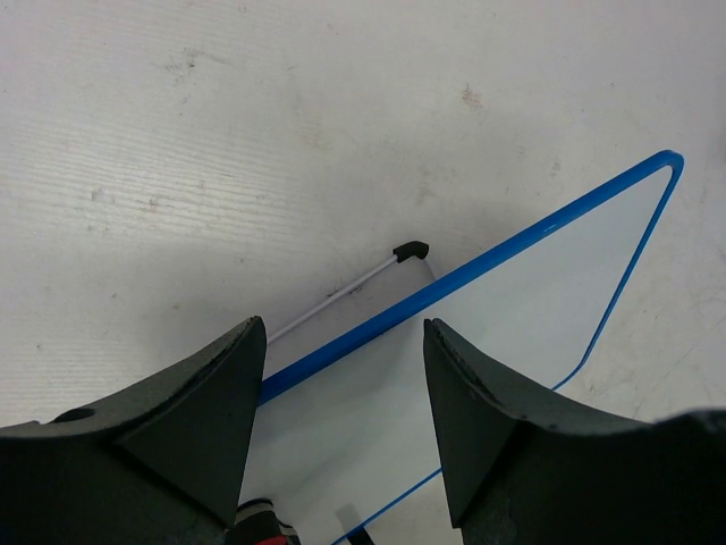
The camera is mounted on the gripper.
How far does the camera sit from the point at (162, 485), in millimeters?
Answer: 72 millimeters.
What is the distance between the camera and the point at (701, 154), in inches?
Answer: 16.5 inches.
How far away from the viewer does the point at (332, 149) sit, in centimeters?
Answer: 29.7 centimeters.
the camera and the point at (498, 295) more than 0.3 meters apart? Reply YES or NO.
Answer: NO.
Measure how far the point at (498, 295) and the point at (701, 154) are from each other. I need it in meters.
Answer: 0.376 meters.
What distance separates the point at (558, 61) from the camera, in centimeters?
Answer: 35.4 centimeters.
